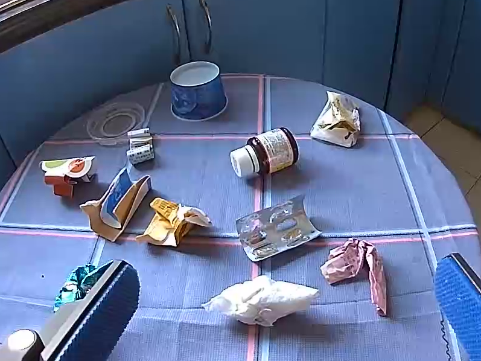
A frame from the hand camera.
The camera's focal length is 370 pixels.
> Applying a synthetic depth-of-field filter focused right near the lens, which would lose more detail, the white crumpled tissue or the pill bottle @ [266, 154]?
the pill bottle
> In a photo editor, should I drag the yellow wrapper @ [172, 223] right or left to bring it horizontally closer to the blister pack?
right
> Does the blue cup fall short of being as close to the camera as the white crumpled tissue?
yes
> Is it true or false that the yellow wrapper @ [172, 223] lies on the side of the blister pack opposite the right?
true
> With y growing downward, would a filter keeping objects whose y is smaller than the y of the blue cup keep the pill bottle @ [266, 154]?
no
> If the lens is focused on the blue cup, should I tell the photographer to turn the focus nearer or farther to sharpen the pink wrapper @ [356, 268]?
nearer
